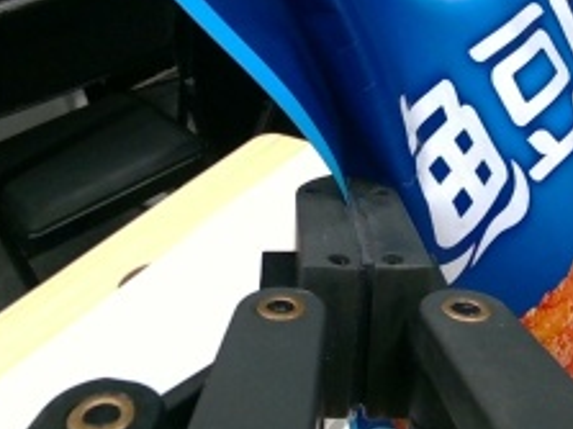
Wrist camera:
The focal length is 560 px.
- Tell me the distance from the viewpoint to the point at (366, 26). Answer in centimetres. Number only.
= 9.6
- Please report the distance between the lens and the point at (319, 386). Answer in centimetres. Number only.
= 6.2
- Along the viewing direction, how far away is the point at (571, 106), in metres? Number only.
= 0.137
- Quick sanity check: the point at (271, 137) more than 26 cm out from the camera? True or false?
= True.
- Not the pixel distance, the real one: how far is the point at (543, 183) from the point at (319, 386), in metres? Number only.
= 0.094
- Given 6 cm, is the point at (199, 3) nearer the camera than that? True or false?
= False.
